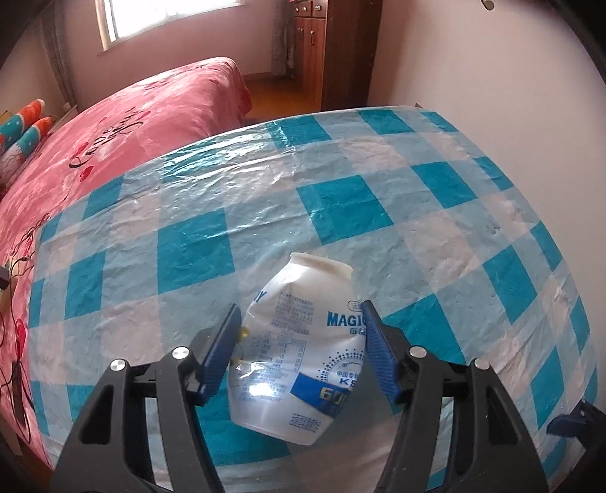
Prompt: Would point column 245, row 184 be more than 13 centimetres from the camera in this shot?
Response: Yep.

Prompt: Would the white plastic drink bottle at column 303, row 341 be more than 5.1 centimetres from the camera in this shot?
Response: Yep.

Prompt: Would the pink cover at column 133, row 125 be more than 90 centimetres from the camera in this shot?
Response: Nope.

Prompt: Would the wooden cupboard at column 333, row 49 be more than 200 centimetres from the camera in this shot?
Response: Nope.

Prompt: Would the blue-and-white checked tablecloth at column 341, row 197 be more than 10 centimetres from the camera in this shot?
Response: Yep.

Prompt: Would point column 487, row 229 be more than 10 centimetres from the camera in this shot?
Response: Yep.

